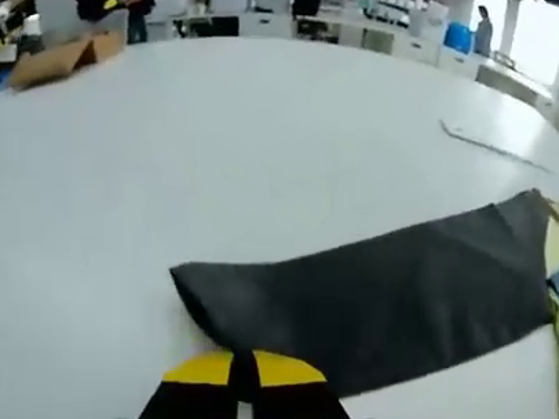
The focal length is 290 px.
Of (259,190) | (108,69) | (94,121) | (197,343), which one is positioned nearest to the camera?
(197,343)

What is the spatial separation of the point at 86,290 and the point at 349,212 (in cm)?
22.0

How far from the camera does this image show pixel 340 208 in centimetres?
24.8

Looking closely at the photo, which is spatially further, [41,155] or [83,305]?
[41,155]

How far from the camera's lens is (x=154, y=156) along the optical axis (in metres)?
0.297

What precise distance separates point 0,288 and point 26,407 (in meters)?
0.121

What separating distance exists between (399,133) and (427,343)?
296 millimetres

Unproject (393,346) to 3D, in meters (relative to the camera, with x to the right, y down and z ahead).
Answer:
(0.071, 0.080, 0.154)

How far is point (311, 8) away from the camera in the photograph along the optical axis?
1.813 meters

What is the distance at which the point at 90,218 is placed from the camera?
225mm

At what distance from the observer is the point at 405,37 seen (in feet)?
5.973

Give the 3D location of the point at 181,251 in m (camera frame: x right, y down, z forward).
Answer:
(-0.072, 0.031, 0.205)

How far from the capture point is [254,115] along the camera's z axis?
0.377m

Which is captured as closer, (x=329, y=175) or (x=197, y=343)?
(x=197, y=343)

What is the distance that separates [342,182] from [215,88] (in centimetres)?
29.9

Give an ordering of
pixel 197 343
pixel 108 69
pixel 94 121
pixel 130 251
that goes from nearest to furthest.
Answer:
pixel 197 343 → pixel 130 251 → pixel 94 121 → pixel 108 69

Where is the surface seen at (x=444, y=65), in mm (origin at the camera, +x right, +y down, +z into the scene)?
(1339, -1147, 1855)

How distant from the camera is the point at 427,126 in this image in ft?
1.340

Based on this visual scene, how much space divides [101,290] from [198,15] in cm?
240.2

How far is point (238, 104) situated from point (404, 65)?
0.617m

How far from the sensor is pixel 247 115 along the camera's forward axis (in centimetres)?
37.4

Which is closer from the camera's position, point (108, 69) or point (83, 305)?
point (83, 305)

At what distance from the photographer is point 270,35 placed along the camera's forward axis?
76.41 inches
